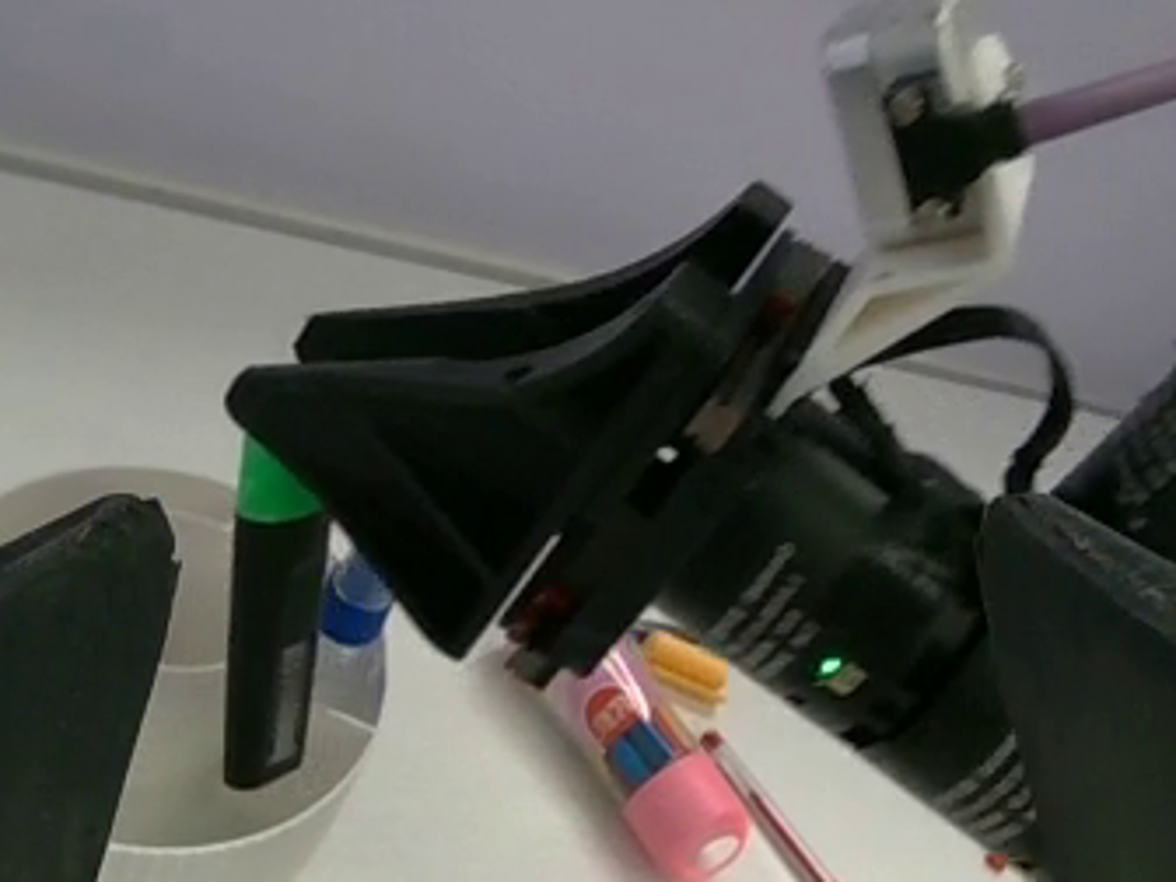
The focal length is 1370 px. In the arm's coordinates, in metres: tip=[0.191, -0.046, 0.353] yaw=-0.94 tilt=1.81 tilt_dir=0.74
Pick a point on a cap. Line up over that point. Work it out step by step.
Cap: pixel (691, 820)
Going straight down, the gripper lands: below the image
Gap right in the image ≈ 0.170 m
Gap up in the image ≈ 0.218 m
Image right, in the arm's axes = (cos(yaw), sin(yaw)) = (cos(-0.94), sin(-0.94)) = (0.590, -0.808)
Image up, in the arm's axes = (-sin(yaw), cos(yaw)) = (0.808, 0.590)
Move = gap right × image right + gap up × image up = 0.170 × (0.590, -0.808) + 0.218 × (0.808, 0.590) = (0.276, -0.009) m
Target = tip + move = (0.191, -0.046) + (0.276, -0.009) = (0.467, -0.055) m
Length of the move = √(0.276² + (-0.009)²) = 0.276 m
Lined up before moving (within 0.02 m)? 0.276 ≥ 0.02, so no
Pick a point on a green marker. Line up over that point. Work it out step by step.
Green marker: pixel (278, 561)
Going straight down, the gripper lands: below the image
Gap right in the image ≈ -0.020 m
Gap up in the image ≈ 0.117 m
Image right, in the arm's axes = (cos(yaw), sin(yaw)) = (cos(-0.94), sin(-0.94)) = (0.590, -0.808)
Image up, in the arm's axes = (-sin(yaw), cos(yaw)) = (0.808, 0.590)
Move = gap right × image right + gap up × image up = -0.020 × (0.590, -0.808) + 0.117 × (0.808, 0.590) = (0.083, 0.085) m
Target = tip + move = (0.191, -0.046) + (0.083, 0.085) = (0.274, 0.039) m
Length of the move = √(0.083² + 0.085²) = 0.119 m
Lined up before moving (within 0.02 m)? 0.119 ≥ 0.02, so no
